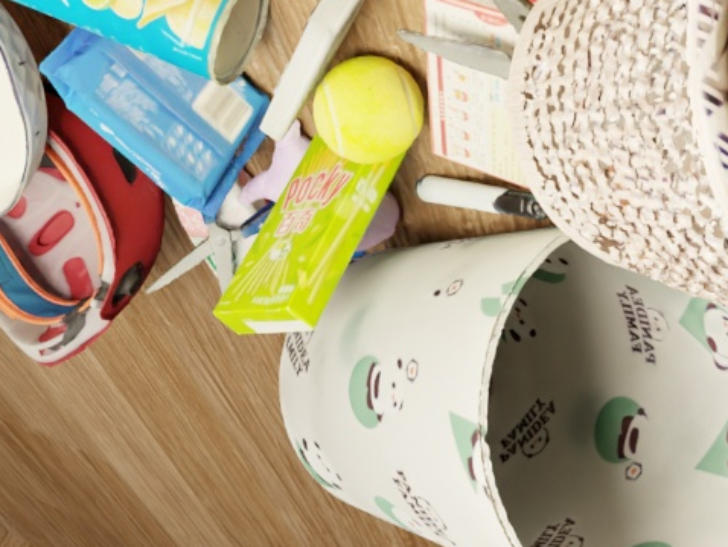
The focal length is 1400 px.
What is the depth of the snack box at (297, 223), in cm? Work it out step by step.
Edge pixels: (340, 157), (243, 334)
Real span across the line of sight: about 12.8 cm
Span in pixels = sqrt((340 - 243)^2 + (334 - 157)^2) = 202 px
Depth = focal length * real span / span in pixels = 1400 * 12.8 / 202 = 88.7 cm
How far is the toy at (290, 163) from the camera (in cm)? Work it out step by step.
Edge pixels: (271, 156), (392, 236)
Real span across the line of sight: about 10.1 cm
Span in pixels = sqrt((392 - 271)^2 + (236 - 156)^2) = 145 px
Depth = focal length * real span / span in pixels = 1400 * 10.1 / 145 = 97.5 cm
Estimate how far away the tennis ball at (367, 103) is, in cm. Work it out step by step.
Edge pixels: (312, 109), (424, 109)
Real span across the line of sight: about 6.7 cm
Span in pixels = 424 - 312 = 112 px
Depth = focal length * real span / span in pixels = 1400 * 6.7 / 112 = 83.8 cm
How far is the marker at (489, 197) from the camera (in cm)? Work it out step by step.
Edge pixels: (415, 186), (541, 207)
Real span across the line of sight: about 7.9 cm
Span in pixels = sqrt((541 - 415)^2 + (207 - 186)^2) = 128 px
Depth = focal length * real span / span in pixels = 1400 * 7.9 / 128 = 86.4 cm
